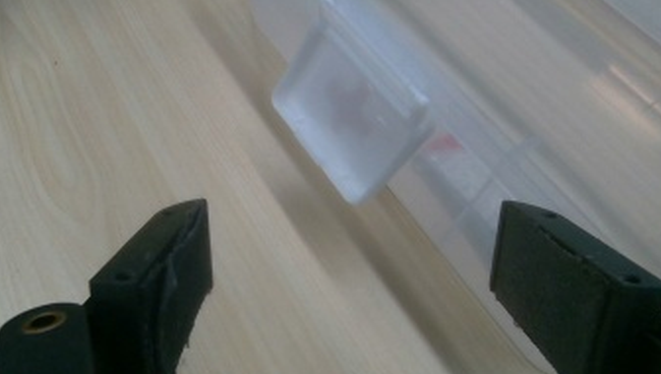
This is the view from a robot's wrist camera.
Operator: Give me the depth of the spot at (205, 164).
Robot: 24.6 centimeters
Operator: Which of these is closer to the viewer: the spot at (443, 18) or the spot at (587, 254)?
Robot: the spot at (587, 254)
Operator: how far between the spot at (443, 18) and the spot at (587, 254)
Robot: 25.9 centimeters
